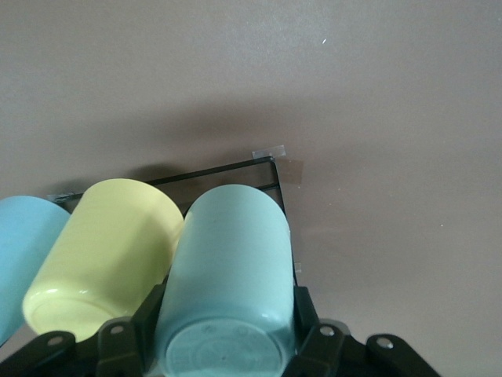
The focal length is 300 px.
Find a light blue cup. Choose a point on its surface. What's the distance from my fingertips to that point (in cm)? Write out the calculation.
Where the fingertips would meet: pixel (232, 300), depth: about 16.4 cm
Light blue cup: pixel (225, 323), depth: about 11.1 cm
Forward = object depth - fingertip depth = 11.1 - 16.4 = -5.3 cm
Right of the fingertips: about 0.1 cm
Down from the fingertips: about -1.1 cm
Total distance = sqrt(forward^2 + right^2 + down^2) = sqrt((-5.3)^2 + 0.1^2 + (-1.1)^2) = 5.4 cm
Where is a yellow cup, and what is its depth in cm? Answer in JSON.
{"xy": [112, 251], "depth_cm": 16.0}
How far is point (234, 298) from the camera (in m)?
0.115
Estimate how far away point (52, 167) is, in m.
0.287
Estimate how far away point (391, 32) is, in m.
0.248
